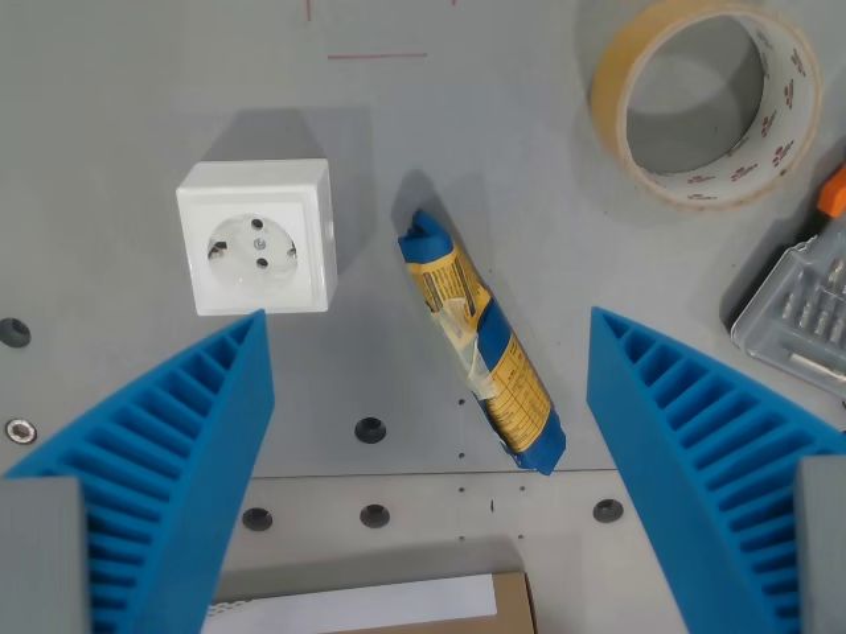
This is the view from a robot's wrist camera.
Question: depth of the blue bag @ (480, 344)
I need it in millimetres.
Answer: Around 396 millimetres

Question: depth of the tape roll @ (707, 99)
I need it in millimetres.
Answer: Around 379 millimetres

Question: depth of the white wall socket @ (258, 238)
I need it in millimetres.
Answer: Around 370 millimetres

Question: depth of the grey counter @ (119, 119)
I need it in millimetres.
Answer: Around 375 millimetres

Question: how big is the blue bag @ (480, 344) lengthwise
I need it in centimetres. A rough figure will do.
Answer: Around 15 centimetres

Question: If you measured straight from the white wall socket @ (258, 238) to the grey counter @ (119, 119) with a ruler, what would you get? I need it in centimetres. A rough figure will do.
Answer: Around 9 centimetres

